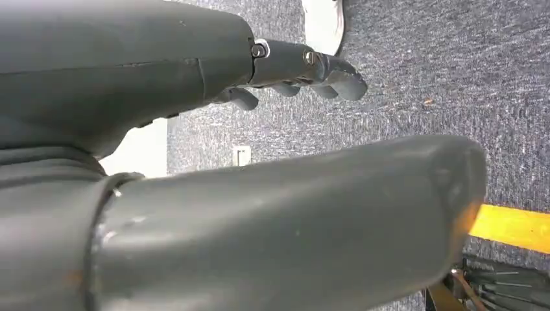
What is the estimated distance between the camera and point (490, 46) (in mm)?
403

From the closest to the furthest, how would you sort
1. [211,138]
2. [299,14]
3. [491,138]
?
[491,138] < [299,14] < [211,138]

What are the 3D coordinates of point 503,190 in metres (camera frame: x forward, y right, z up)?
(0.397, 0.323, -0.048)

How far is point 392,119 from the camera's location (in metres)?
0.507

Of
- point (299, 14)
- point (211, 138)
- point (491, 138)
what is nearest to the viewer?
point (491, 138)

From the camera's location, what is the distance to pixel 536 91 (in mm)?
370

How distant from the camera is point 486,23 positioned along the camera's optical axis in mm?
404

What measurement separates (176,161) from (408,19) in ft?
3.043

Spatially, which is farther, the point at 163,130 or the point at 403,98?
the point at 163,130

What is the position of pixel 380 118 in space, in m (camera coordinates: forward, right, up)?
(0.523, 0.189, 0.072)

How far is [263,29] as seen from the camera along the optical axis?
0.750 metres

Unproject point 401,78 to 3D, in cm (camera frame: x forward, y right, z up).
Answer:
(49.3, 21.6, 14.0)

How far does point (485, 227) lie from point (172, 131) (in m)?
1.044

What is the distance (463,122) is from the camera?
1.406 feet

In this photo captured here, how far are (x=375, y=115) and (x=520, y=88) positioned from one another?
0.699 ft

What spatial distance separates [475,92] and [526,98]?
61 millimetres

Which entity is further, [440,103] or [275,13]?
[275,13]

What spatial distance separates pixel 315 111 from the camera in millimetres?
627

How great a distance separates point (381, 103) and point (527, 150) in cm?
22.7

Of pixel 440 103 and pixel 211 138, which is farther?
pixel 211 138

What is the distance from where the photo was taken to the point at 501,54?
1.291 feet

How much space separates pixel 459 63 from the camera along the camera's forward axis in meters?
0.430

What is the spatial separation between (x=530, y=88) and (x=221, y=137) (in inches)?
28.94
